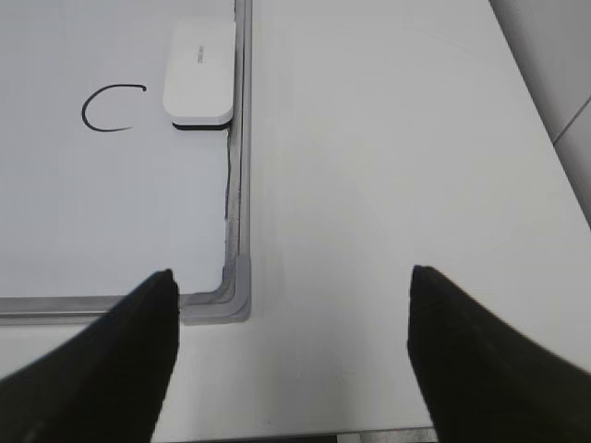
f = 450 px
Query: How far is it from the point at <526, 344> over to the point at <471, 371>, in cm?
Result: The distance is about 1.1 cm.
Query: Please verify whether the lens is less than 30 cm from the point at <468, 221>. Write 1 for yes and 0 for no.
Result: 0
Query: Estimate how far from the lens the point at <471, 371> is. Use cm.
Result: Roughly 8.6 cm.
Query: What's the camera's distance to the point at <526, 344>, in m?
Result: That's 0.083 m.
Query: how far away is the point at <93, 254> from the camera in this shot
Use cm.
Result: 34.8 cm.
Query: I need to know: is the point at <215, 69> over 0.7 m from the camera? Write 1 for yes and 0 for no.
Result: 0
